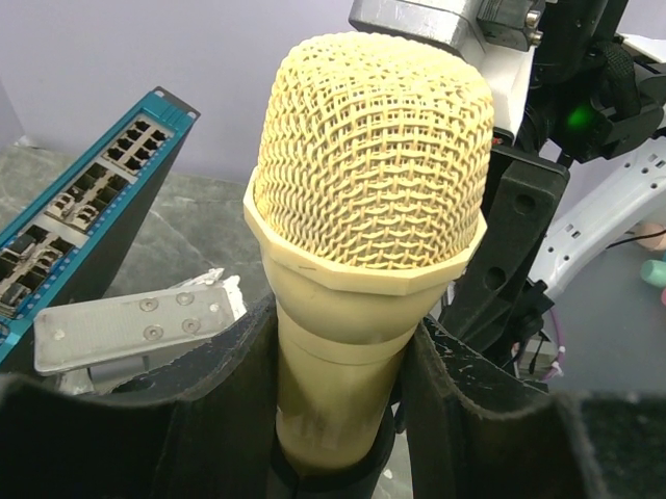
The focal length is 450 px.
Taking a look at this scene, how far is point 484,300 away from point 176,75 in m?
0.640

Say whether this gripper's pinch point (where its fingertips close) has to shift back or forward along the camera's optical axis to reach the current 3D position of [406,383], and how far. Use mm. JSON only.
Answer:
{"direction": "back", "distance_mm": 31}

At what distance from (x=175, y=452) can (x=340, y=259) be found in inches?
1.50

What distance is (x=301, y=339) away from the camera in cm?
9.8

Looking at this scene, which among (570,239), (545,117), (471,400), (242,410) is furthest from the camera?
(570,239)

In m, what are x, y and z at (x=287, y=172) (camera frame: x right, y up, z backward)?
(-0.007, 0.013, -0.076)

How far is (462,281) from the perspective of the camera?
18.5 cm

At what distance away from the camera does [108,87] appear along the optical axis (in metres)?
0.703

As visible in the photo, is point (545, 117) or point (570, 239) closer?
point (545, 117)

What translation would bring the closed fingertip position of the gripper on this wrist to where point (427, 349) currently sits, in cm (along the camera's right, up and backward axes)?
(1.7, -0.4, 5.0)

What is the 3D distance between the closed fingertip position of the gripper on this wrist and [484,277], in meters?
0.066

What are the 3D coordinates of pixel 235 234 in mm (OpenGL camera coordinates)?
(-143, 22, -679)

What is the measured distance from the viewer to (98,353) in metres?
0.240

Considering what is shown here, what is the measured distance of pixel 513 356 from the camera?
1.771 feet

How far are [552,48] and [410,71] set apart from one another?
16.8cm

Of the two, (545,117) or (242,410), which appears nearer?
(242,410)

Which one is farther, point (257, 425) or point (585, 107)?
point (585, 107)

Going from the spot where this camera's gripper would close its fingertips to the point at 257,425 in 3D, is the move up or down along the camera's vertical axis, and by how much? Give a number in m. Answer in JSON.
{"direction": "down", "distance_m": 0.026}

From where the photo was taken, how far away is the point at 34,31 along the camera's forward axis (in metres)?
0.653

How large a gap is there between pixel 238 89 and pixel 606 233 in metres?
0.534

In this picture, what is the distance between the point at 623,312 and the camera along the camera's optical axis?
0.661 meters

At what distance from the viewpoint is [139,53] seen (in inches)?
25.96

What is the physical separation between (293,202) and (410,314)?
0.032 metres

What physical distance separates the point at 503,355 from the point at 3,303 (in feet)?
1.569

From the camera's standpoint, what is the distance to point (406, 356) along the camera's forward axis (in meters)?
0.116

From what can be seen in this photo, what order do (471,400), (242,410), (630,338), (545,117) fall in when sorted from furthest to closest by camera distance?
1. (630,338)
2. (545,117)
3. (242,410)
4. (471,400)

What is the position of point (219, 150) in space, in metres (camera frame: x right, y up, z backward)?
(-0.188, 0.166, -0.765)
